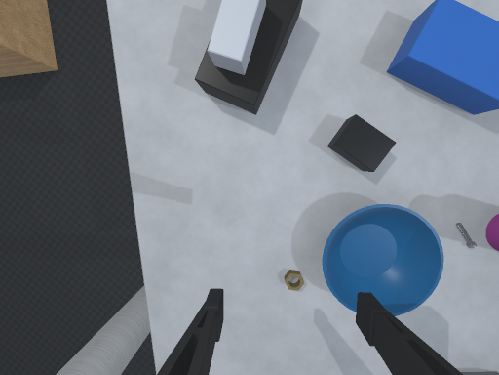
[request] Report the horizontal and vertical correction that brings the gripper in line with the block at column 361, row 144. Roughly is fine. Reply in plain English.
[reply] Shift it 0.09 m right and 0.08 m up.
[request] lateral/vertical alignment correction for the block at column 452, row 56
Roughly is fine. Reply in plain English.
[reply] Roughly 0.16 m right and 0.16 m up.
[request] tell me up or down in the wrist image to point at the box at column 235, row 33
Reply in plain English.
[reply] Move up in the image.
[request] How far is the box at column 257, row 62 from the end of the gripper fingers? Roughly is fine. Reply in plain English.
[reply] The gap is 0.20 m.
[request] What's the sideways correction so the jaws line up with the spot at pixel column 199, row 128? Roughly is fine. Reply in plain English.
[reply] I'd say 0.08 m left.
